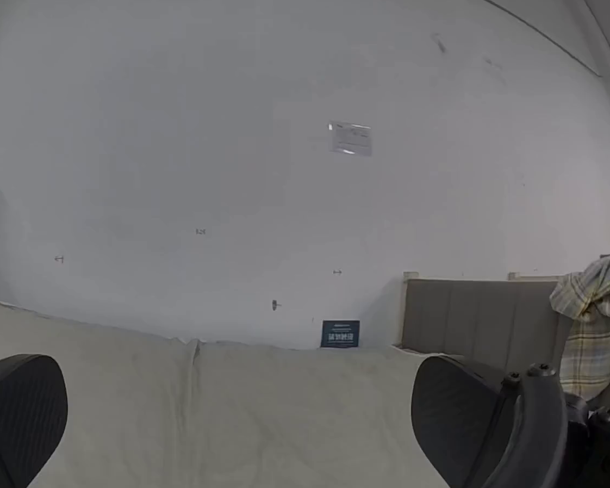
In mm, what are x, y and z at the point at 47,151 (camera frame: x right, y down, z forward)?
(-1220, -424, 1073)

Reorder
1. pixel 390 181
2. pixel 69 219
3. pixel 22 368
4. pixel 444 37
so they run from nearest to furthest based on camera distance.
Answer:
1. pixel 22 368
2. pixel 69 219
3. pixel 390 181
4. pixel 444 37

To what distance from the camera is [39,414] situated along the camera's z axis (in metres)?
0.054

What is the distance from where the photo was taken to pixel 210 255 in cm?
125.4

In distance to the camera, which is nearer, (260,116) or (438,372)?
(438,372)

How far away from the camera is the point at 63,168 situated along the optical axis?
1095 millimetres

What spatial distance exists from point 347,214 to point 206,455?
1157 mm

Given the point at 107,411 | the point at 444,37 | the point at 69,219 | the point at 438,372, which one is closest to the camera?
the point at 438,372

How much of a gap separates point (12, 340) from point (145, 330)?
59.2 centimetres

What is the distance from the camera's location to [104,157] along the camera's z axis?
3.782ft

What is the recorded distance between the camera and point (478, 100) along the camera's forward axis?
1725 millimetres

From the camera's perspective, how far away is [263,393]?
28.80 inches

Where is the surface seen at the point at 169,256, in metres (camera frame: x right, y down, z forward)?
(-0.564, 0.061, 1.210)

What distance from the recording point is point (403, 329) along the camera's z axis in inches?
52.34

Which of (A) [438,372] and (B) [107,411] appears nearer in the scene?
(A) [438,372]

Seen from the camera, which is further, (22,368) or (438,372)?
(438,372)

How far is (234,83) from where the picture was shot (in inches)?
52.34

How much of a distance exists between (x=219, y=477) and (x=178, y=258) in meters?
0.985

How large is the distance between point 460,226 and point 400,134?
590 millimetres

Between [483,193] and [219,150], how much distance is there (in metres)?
1.498

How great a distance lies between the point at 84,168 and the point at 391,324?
1613 mm

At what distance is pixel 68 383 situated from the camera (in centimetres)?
51.1

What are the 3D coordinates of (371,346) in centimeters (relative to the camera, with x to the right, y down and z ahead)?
(32.3, 48.0, 140.6)
